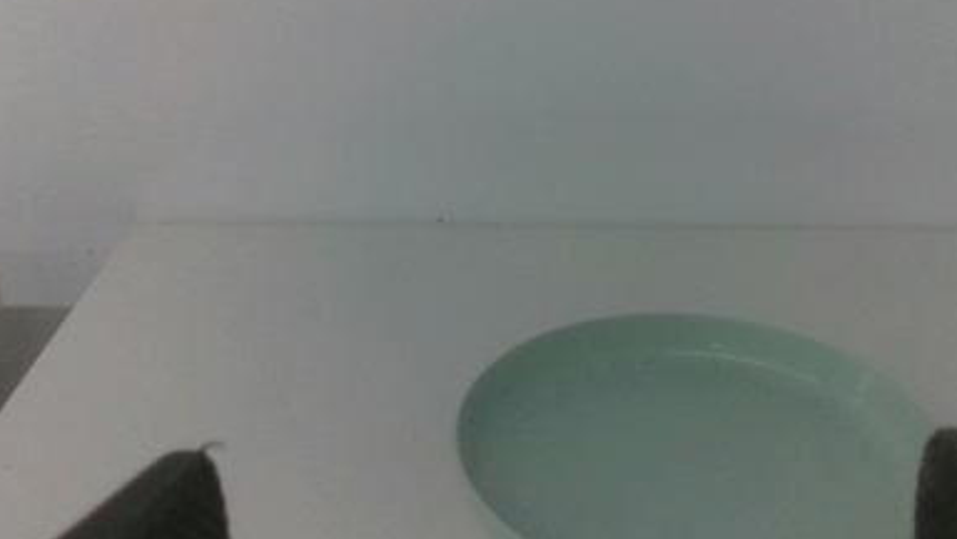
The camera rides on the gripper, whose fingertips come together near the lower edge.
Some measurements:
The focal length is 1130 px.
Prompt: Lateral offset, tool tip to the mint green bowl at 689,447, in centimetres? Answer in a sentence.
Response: The lateral offset of the mint green bowl at 689,447 from the gripper fingertips is 5.8 centimetres to the right.

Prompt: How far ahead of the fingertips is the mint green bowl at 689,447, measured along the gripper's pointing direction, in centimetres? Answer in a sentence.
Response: Along the gripper's pointing direction, the mint green bowl at 689,447 lies ahead of the fingertips by 28.9 centimetres.

